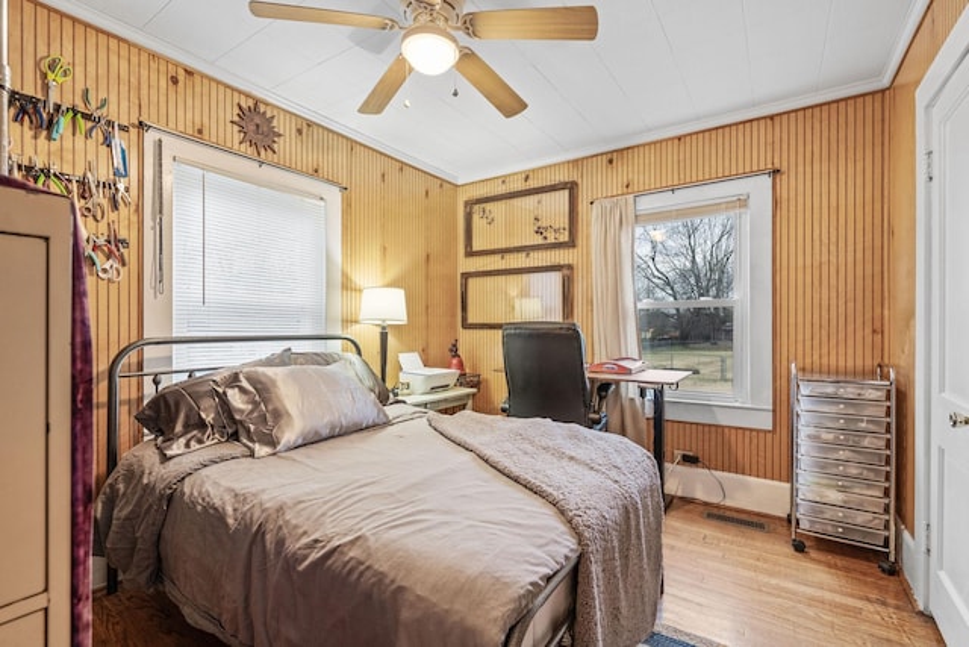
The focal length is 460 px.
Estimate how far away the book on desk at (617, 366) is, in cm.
311.3
